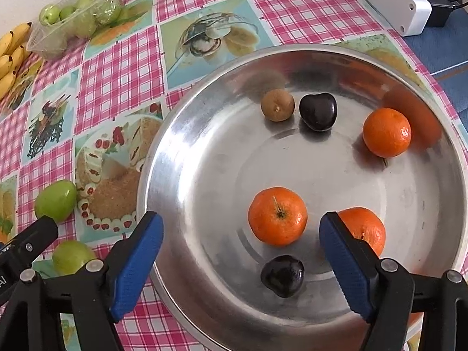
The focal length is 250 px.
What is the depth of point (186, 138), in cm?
18.7
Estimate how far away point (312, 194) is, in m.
0.173
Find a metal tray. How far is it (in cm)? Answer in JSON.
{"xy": [214, 153], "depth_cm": 19.6}
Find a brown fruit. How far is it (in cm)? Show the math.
Pixel: (277, 104)
Endpoints: (261, 107), (294, 103)
Size in pixels = √((294 − 261)² + (107 − 103)²) = 33 px
Physical size ≈ 2.5 cm
Distance from the camera = focal length × physical size / size in pixels = 250 × 2.5 / 33 = 18.9 cm
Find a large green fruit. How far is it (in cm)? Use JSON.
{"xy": [56, 201], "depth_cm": 18.0}
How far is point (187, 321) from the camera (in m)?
0.122
